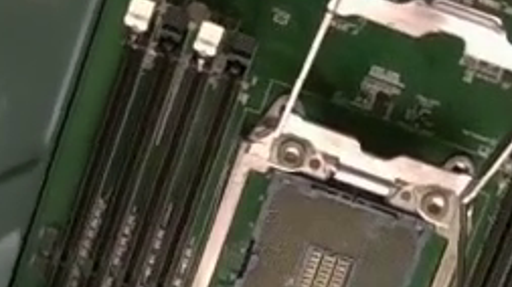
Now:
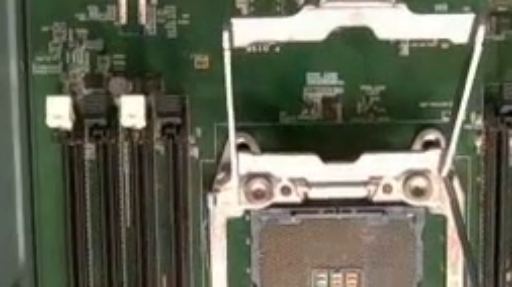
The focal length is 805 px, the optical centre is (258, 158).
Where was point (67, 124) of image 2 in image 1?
[143, 27]
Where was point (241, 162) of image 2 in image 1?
[288, 122]
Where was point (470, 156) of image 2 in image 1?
[490, 195]
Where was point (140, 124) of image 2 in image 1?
[210, 52]
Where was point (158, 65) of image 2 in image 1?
[241, 6]
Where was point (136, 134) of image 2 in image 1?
[201, 60]
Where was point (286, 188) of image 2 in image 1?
[316, 162]
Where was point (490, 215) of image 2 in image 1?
[489, 254]
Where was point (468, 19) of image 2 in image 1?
out of view
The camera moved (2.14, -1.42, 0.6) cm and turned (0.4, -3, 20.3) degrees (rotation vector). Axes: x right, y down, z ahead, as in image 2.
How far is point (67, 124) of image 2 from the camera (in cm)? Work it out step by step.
Match in image 1: (143, 27)
Lens distortion: small
Corrected for the turn = (143, 27) rotated by (-0.4, 3, -20.3) degrees = (148, 74)
Parallax in x = 148 - 67 = 81 px
Pixels from centre = 148 - 258 = -110 px
Depth = (focal length × move right - pixels from centre × move ahead) / parallax = (805 × 2.14 - (-110) × 0.6) / 81 = (1722.7 - (-66)) / 81 = 1788.7 / 81 = 22.1 cm
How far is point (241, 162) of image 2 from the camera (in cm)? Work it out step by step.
Match in image 1: (288, 122)
Lens distortion: small
Corrected for the turn = (288, 122) rotated by (-0.4, 3, -20.3) degrees = (316, 112)
Parallax in x = 316 - 241 = 75 px
Pixels from centre = 316 - 258 = 58 px
Depth = (focal length × move right - pixels from centre × move ahead) / parallax = (805 × 2.14 - 58 × 0.6) / 75 = (1722.7 - 34.8) / 75 = 1687.9 / 75 = 22.5 cm
